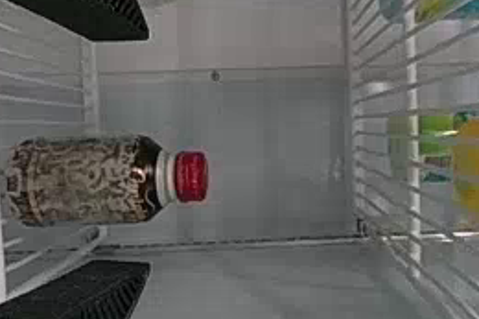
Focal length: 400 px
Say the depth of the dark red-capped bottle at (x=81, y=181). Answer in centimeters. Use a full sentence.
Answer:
In camera coordinates, the dark red-capped bottle at (x=81, y=181) has a depth of 26.5 centimeters.
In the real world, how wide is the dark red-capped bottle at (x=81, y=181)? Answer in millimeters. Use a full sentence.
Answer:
The real width of the dark red-capped bottle at (x=81, y=181) is roughly 61 millimeters.
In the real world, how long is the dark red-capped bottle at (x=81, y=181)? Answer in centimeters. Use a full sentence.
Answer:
Physically, the dark red-capped bottle at (x=81, y=181) is about 13.2 centimeters in length.
